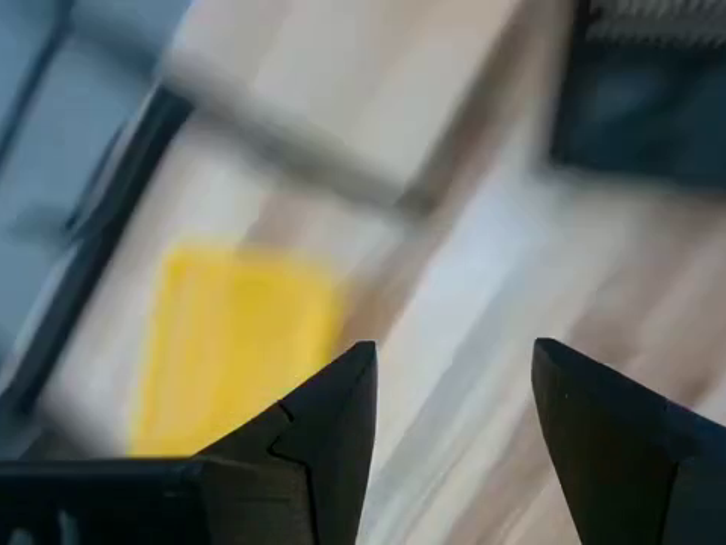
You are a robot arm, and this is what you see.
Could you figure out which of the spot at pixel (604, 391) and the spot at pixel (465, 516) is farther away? The spot at pixel (465, 516)
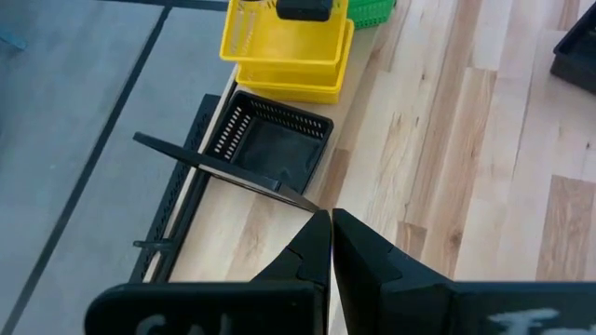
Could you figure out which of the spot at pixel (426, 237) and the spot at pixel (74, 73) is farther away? The spot at pixel (74, 73)
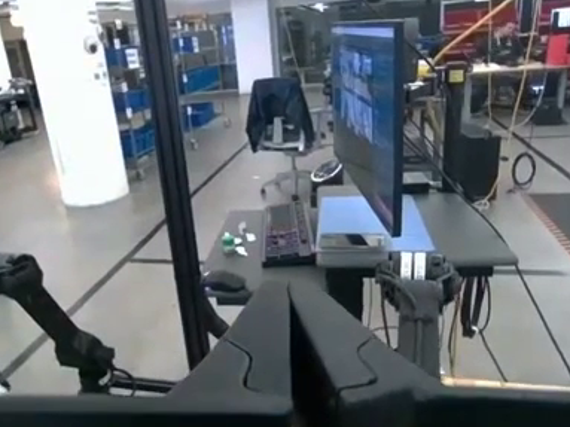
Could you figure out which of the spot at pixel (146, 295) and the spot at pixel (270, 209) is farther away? The spot at pixel (146, 295)
